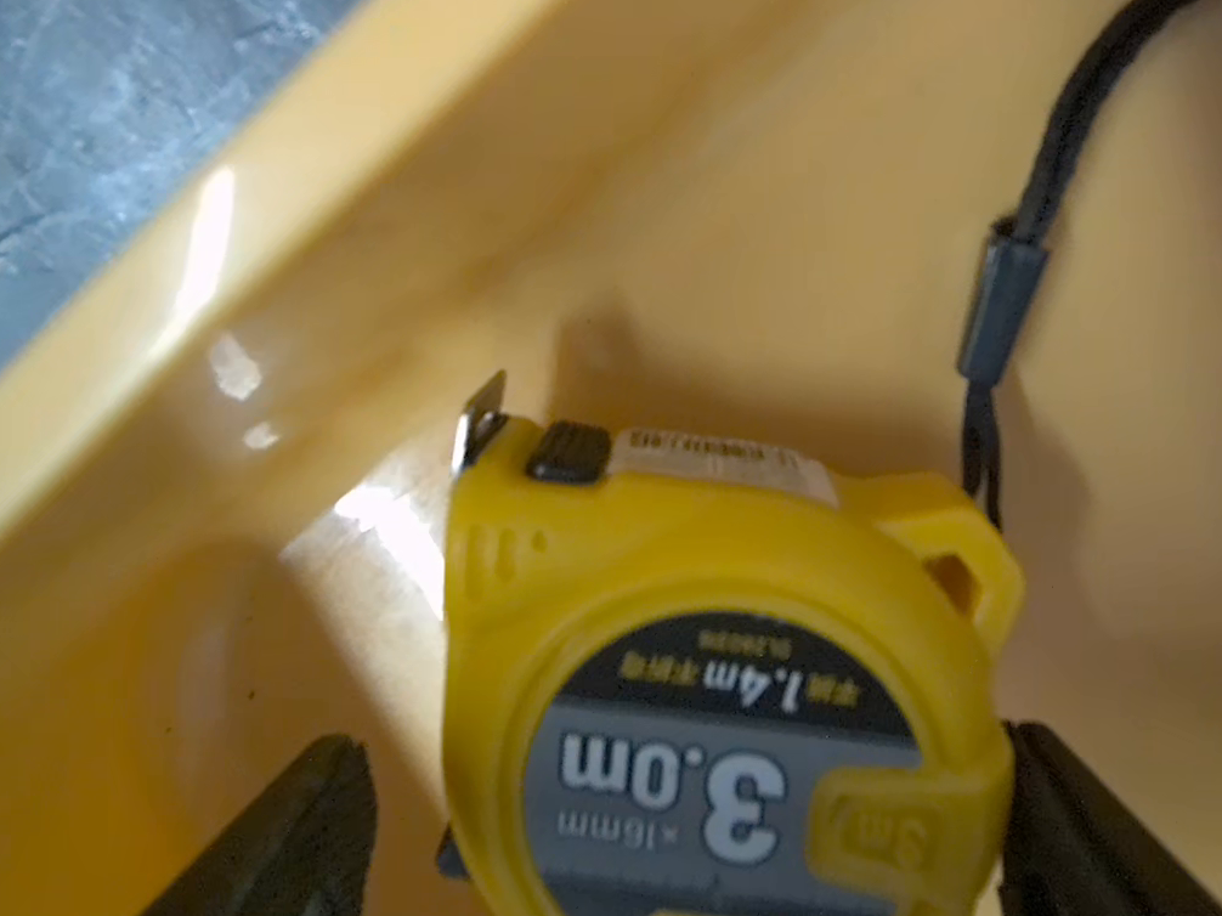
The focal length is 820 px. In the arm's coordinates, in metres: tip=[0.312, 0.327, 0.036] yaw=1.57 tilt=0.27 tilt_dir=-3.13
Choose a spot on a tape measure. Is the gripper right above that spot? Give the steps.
Tape measure: pixel (728, 761)
Spot straight below the gripper: (679, 802)
Gap right in the picture ≈ 0.005 m
Gap up in the picture ≈ 0.014 m
Picture right, in the arm's axes = (cos(yaw), sin(yaw)) = (cos(1.57), sin(1.57)) = (0.001, 1.000)
Picture up, in the arm's axes = (-sin(yaw), cos(yaw)) = (-1.000, 0.001)
Move = gap right · picture right + gap up · picture up = 0.005 · (0.001, 1.000) + 0.014 · (-1.000, 0.001) = (-0.014, 0.005) m
New position = tip + move = (0.312, 0.327) + (-0.014, 0.005) = (0.298, 0.332) m
Length of the move = √((-0.014)² + 0.005²) = 0.015 m
Lined up (within 0.02 m)? 0.015 < 0.02, so yes
